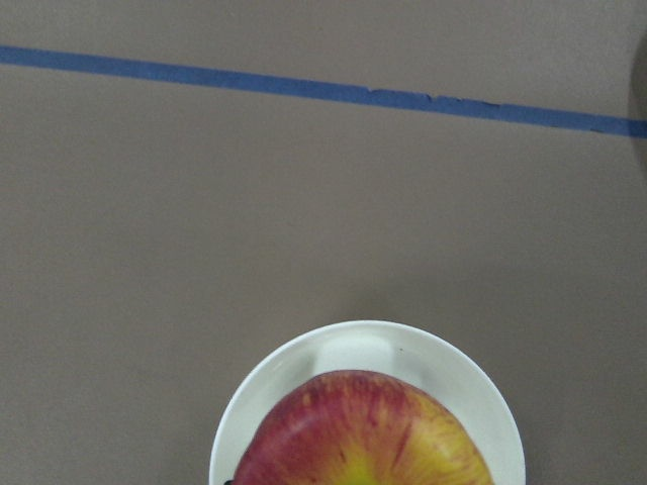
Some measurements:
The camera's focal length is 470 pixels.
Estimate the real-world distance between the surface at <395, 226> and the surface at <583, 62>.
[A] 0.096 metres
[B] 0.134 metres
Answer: B
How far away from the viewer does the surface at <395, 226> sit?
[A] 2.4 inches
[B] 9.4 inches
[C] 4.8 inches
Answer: B
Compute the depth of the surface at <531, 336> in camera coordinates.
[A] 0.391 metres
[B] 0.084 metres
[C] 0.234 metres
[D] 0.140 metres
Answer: C
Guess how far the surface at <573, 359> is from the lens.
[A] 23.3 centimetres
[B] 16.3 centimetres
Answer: A
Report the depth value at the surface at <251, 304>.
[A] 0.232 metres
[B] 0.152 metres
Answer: A
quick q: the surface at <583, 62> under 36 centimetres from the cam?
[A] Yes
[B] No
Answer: A
